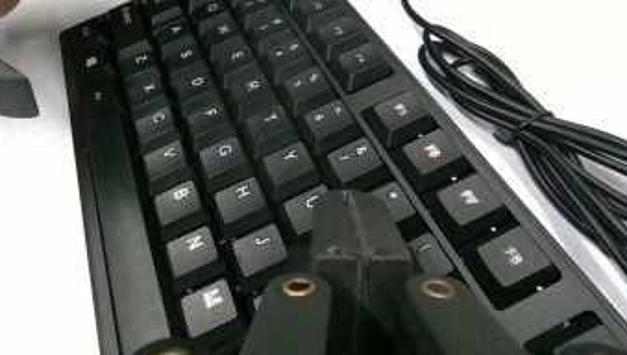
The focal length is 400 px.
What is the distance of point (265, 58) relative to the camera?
6.35 inches

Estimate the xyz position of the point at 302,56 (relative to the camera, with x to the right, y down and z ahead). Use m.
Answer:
(-0.004, -0.046, 0.156)

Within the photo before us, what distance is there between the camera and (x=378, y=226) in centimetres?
7.8

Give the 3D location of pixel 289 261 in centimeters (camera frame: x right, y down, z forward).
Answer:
(-0.7, 2.3, 11.1)

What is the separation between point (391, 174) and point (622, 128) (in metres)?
0.090

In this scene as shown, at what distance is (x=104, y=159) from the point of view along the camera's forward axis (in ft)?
0.485

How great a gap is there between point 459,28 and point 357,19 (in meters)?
0.050

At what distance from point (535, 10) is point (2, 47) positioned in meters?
0.276

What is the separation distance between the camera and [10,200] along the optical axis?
16.3 centimetres

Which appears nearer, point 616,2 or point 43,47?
point 616,2

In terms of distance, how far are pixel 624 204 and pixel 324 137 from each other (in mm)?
94

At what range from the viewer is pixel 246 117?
0.146 metres

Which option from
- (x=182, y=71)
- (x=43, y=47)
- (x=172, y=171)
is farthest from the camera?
(x=43, y=47)

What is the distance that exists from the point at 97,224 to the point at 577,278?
14.5 cm

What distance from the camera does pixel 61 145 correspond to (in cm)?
17.6

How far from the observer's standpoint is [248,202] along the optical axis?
0.126 metres

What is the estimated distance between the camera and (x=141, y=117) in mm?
155

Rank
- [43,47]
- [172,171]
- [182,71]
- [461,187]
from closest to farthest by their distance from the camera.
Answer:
[461,187], [172,171], [182,71], [43,47]

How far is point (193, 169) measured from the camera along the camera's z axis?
142 millimetres

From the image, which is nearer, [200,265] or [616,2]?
[200,265]

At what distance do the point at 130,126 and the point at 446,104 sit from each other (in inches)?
4.95

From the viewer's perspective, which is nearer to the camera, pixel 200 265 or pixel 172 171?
pixel 200 265

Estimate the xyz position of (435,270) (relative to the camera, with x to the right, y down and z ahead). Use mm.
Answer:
(32, 24, 105)
